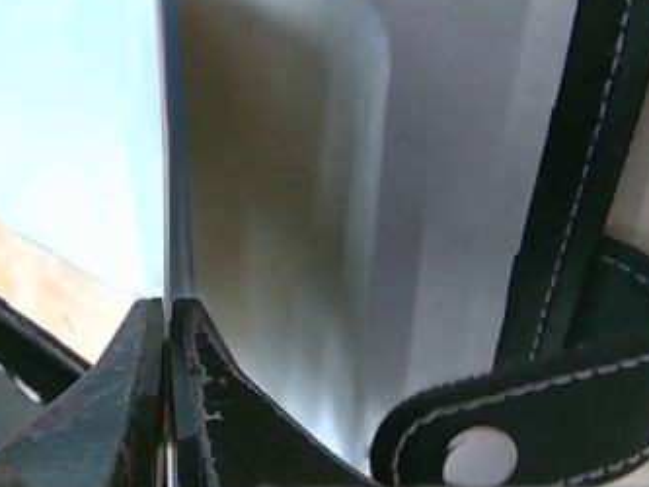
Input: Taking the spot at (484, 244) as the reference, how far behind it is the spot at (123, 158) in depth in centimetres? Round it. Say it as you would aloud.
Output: four centimetres
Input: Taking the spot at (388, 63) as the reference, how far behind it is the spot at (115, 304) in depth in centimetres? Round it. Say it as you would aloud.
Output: ten centimetres
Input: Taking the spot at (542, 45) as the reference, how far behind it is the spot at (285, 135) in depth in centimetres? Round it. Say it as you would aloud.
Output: four centimetres
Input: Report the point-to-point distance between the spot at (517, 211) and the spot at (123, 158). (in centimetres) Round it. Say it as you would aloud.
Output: eight centimetres
